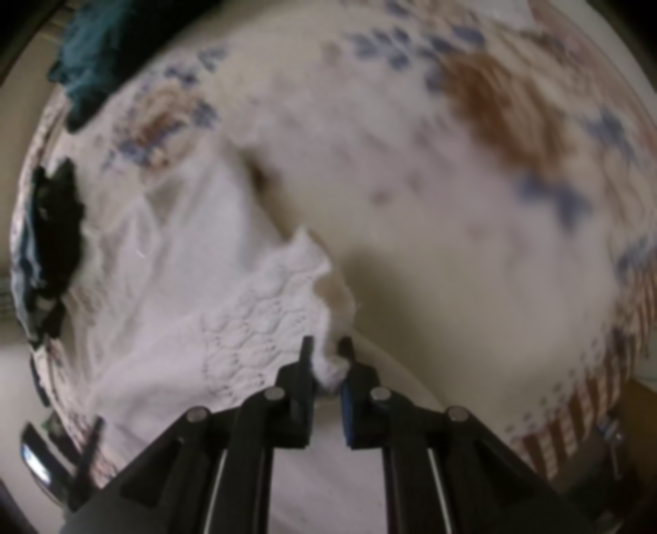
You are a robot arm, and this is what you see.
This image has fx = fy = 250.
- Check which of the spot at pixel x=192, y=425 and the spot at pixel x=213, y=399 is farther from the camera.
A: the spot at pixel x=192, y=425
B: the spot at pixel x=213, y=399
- B
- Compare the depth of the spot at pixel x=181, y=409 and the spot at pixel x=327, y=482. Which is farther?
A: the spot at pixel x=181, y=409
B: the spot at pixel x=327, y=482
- A
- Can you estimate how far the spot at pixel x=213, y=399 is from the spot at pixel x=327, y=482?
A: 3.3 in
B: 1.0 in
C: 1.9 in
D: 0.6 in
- A
